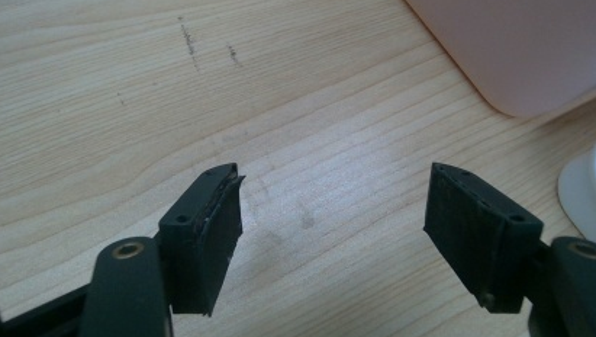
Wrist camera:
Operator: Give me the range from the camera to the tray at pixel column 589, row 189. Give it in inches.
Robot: 5 inches
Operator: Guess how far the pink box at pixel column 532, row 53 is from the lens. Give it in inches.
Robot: 5 inches
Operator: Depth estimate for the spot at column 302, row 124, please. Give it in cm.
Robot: 16 centimetres
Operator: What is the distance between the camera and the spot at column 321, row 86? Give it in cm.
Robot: 17 centimetres
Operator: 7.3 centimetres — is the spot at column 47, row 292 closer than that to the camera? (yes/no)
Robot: no
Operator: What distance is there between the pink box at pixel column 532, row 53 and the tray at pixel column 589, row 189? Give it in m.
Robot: 0.06 metres
